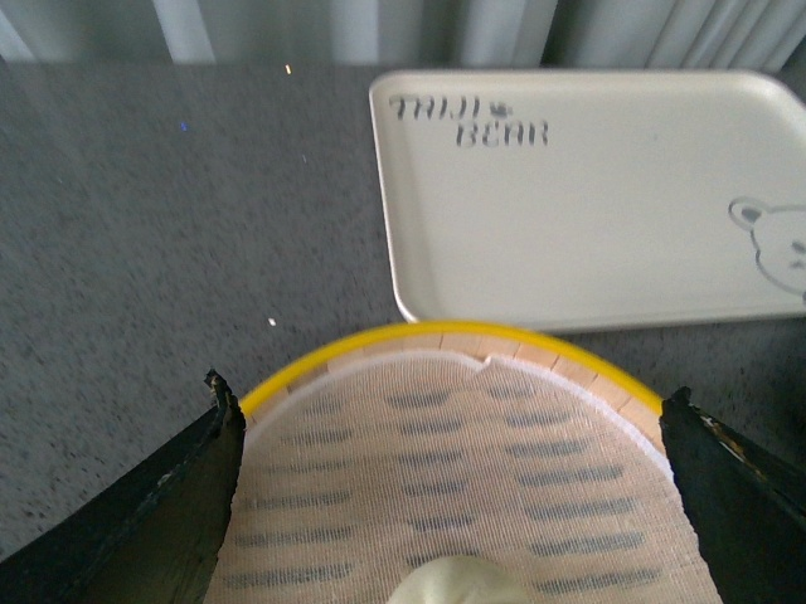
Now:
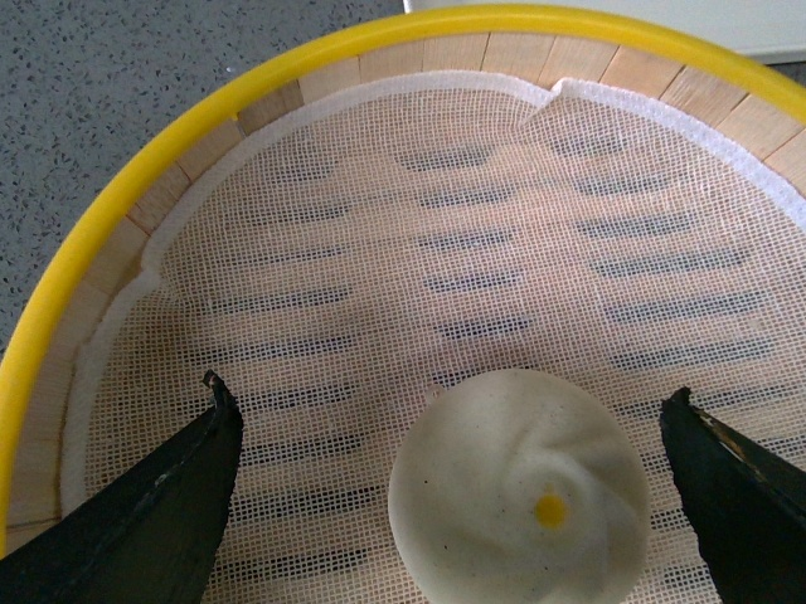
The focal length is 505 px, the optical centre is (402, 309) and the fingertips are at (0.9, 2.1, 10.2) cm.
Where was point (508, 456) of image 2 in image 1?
out of view
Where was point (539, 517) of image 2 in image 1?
out of view
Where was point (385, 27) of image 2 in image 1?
[379, 332]
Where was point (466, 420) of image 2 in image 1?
[424, 591]
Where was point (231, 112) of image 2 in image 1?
[283, 383]
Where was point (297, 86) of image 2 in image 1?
[325, 365]
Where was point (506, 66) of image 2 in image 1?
[455, 347]
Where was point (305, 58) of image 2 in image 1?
[331, 350]
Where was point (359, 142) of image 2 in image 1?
[361, 391]
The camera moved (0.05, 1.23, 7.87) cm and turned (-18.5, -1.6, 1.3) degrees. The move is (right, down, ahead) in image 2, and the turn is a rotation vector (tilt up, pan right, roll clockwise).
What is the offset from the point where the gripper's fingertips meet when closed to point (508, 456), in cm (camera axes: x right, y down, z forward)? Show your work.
Same point in image 1: out of view, so can't triangulate
Depth by eye ≈ 9.7 cm
Right of the camera = (x − centre x) × depth ÷ focal length = (508 − 402) × 9.7 ÷ 505 = 2.0 cm
Down from the camera = (y − centre y) × depth ÷ focal length = (456 − 309) × 9.7 ÷ 505 = 2.8 cm
From the fingertips = (right, down, depth) − fingertips = (2.0, 2.8, 9.7) − (0.9, 2.1, 10.2) = (1.1, 0.7, -0.5) cm
Between the fingers? yes
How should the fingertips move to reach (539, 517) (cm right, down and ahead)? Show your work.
Same point in image 1: out of view, so can't triangulate
Depth by eye ≈ 9.1 cm
Right of the camera = (x − centre x) × depth ÷ focal length = (539 − 402) × 9.1 ÷ 505 = 2.5 cm
Down from the camera = (y − centre y) × depth ÷ focal length = (517 − 309) × 9.1 ÷ 505 = 3.7 cm
From the fingertips = (right, down, depth) − fingertips = (2.5, 3.7, 9.1) − (0.9, 2.1, 10.2) = (1.6, 1.6, -1.1) cm
Between the fingers? yes
